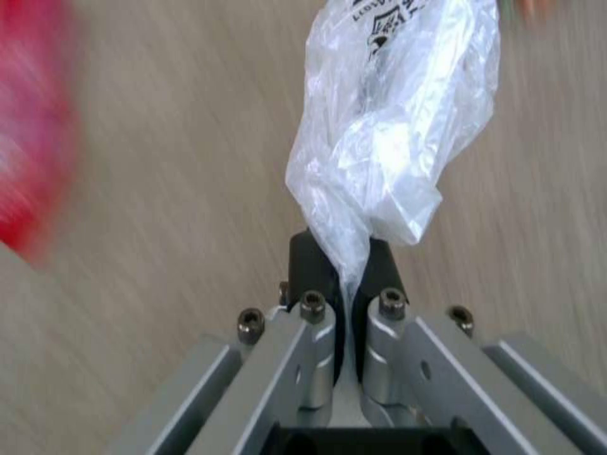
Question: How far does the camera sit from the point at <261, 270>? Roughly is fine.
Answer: Roughly 205 mm.

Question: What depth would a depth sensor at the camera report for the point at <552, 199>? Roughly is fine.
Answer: Roughly 198 mm.

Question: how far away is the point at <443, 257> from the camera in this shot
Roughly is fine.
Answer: Roughly 195 mm.

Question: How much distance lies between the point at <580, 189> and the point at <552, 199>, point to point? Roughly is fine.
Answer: Roughly 19 mm.

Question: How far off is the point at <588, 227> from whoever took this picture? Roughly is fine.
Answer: Roughly 191 mm.

